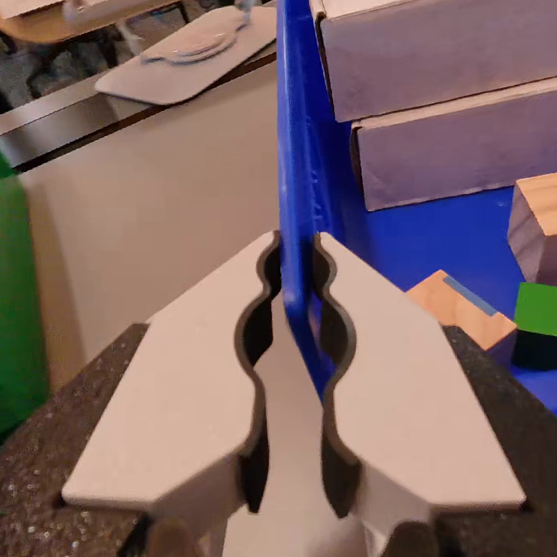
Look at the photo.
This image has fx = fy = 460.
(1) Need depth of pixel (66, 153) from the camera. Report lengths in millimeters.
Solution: Depth: 446mm.
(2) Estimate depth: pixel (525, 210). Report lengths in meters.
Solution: 0.202m or so.
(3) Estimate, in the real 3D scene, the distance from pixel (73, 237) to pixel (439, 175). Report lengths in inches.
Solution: About 10.2in apart.
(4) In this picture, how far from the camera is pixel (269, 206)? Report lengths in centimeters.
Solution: Roughly 31.4cm from the viewpoint.
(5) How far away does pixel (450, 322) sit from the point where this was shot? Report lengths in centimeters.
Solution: About 17.8cm.
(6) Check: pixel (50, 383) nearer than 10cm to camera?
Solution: No
